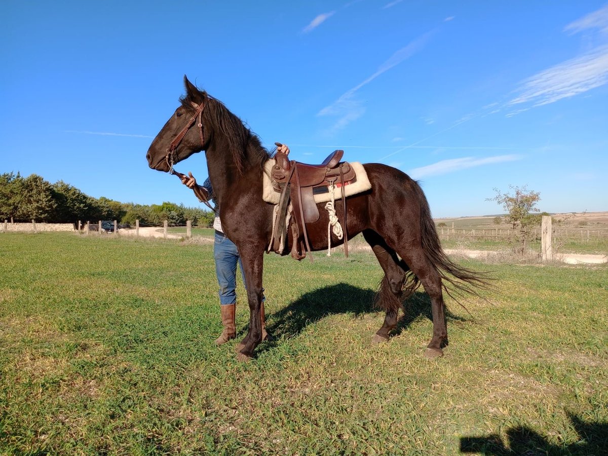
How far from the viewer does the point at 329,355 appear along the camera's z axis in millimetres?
3637

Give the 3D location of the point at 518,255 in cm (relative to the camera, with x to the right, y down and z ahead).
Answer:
(875, 111, 1359)

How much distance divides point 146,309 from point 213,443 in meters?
4.05

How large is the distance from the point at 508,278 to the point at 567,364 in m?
5.94

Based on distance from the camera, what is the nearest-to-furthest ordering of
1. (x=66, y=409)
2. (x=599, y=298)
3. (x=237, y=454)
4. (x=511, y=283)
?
(x=237, y=454)
(x=66, y=409)
(x=599, y=298)
(x=511, y=283)

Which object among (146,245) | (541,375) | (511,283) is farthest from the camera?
(146,245)

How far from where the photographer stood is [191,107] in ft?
12.4

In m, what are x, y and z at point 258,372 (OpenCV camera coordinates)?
(-0.44, 1.40, 3.23)

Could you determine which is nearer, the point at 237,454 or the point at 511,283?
the point at 237,454

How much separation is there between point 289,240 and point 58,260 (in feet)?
39.7

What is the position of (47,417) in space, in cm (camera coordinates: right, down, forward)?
(-189, 140, 246)

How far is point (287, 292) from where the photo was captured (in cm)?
711

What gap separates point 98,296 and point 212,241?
18.4m

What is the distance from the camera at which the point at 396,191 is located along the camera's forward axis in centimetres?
381

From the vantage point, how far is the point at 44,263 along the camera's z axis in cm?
1125

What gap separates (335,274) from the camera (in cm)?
993

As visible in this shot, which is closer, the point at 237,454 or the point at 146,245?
the point at 237,454

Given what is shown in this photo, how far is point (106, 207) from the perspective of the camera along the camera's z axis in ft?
195

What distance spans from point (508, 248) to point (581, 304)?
9.63m

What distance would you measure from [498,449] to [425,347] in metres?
1.77

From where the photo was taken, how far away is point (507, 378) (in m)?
3.17

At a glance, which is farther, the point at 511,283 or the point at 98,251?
the point at 98,251

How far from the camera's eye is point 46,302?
5910 mm
